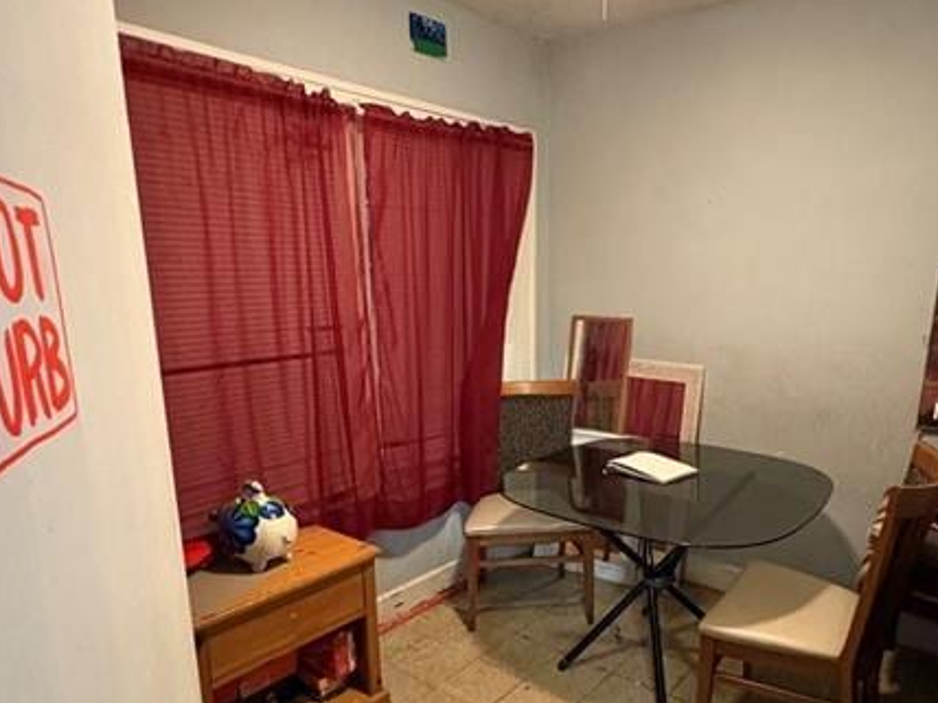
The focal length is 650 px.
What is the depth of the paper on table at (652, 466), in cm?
242.2
